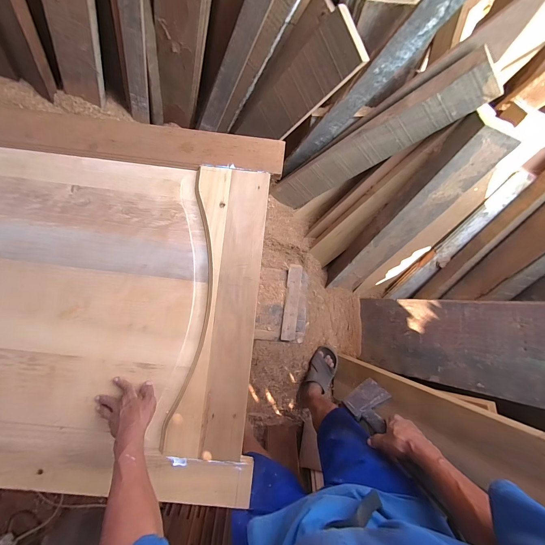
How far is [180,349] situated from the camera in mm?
690

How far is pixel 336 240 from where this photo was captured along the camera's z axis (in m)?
1.079

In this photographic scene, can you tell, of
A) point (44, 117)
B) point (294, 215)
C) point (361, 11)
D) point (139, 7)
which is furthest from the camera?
point (294, 215)

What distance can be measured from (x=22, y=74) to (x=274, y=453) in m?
1.574

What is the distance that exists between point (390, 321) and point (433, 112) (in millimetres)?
709

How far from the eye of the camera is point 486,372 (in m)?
0.822

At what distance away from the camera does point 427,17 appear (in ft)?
1.725

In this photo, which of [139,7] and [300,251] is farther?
[300,251]

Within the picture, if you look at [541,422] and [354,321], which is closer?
[541,422]

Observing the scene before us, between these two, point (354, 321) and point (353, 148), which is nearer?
point (353, 148)

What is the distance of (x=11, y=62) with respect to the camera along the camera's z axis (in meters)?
0.813

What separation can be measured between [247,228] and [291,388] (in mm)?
817

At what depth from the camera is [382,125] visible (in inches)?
28.78

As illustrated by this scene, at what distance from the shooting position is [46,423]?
0.639 meters

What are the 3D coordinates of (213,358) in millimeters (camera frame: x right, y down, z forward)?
(-141, 207, 677)

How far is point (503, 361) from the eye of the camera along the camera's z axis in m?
0.790

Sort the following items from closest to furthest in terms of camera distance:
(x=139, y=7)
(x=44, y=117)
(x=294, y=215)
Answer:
(x=139, y=7), (x=44, y=117), (x=294, y=215)

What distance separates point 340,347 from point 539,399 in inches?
24.70

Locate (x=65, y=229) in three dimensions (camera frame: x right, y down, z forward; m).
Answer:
(-0.518, -0.108, 0.704)

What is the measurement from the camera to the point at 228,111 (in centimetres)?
86.3

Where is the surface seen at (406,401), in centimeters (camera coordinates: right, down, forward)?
(45.2, 43.3, 94.8)

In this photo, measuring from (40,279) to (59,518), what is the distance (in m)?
1.105

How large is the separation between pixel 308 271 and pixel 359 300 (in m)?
0.256
